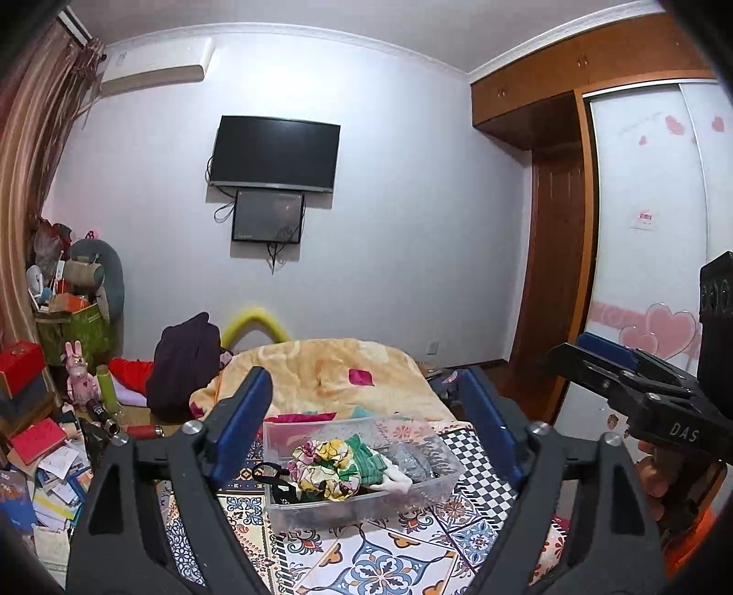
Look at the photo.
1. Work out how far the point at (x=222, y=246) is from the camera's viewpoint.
144.4cm.
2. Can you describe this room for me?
It looks like a lived-in bedroom with pale walls, a curtain on the left and a white sliding-door wardrobe decorated with hearts on the right. A clear container of colorful fabrics sits in front on a patterned surface, with a yellowish blanket behind it. The left side is cluttered with books, papers and assorted belongings.
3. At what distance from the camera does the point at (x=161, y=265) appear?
132.3cm.
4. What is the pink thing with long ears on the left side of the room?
It is a pink rabbit figure.
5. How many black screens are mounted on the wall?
There are two black screens on the wall, one above the other.
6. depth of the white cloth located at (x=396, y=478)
29.0cm.
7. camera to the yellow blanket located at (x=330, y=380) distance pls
86.7cm.
